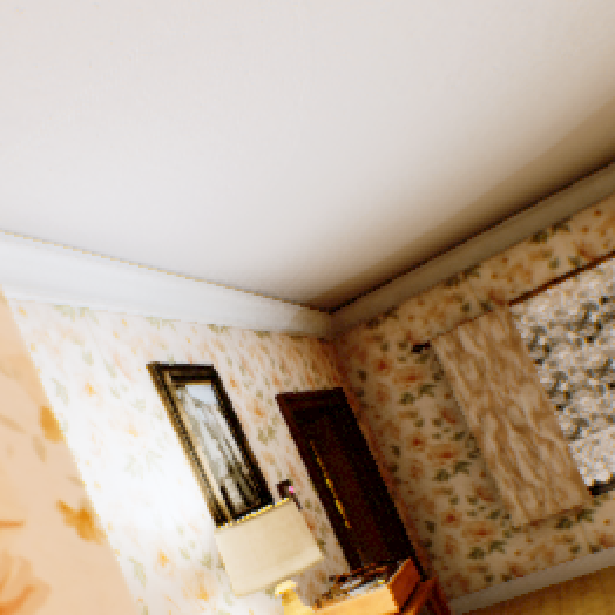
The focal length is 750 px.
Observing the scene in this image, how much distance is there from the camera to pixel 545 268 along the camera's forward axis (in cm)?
711

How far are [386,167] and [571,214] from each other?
316 cm

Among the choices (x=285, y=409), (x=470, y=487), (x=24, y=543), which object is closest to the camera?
(x=24, y=543)

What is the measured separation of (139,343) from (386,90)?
164cm

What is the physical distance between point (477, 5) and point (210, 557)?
100 inches

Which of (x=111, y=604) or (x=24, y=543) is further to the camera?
(x=111, y=604)

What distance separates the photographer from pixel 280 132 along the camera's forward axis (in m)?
3.45

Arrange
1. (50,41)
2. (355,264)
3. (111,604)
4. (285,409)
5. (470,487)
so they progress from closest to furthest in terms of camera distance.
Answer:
(111,604) < (50,41) < (285,409) < (355,264) < (470,487)

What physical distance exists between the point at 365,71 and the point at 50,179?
52.1 inches

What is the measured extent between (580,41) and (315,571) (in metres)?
3.13

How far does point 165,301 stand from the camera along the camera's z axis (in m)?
4.29

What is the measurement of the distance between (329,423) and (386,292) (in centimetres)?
149

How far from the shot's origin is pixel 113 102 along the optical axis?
2.64 metres

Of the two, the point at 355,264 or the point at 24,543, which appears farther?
the point at 355,264

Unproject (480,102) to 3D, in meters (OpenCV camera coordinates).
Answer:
(0.84, -0.96, 4.23)

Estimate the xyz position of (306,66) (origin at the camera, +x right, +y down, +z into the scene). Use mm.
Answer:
(-27, -836, 3055)

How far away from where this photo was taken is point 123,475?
3.11 metres

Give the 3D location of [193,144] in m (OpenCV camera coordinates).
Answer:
(-0.47, -0.60, 3.17)

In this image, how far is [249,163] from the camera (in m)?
3.58

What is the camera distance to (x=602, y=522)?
265 inches

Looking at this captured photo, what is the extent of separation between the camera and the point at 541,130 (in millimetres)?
5172

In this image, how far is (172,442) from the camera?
3.65 metres

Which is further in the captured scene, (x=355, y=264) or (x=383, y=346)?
(x=383, y=346)
